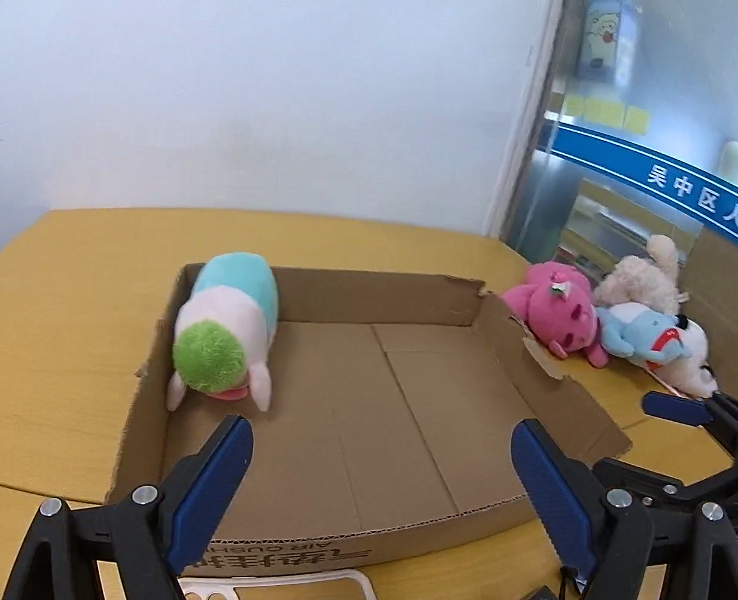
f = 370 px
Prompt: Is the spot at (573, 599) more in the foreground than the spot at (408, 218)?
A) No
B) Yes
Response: B

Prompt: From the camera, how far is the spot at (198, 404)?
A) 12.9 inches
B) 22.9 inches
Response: A

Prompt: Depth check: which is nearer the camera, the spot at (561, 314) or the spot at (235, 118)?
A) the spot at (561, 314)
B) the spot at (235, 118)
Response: A

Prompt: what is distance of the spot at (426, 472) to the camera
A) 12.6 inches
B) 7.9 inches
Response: A

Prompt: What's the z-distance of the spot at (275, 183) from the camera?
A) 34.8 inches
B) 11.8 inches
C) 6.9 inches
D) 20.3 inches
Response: A

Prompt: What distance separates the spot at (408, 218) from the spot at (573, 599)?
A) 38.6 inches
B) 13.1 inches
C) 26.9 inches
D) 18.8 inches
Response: A

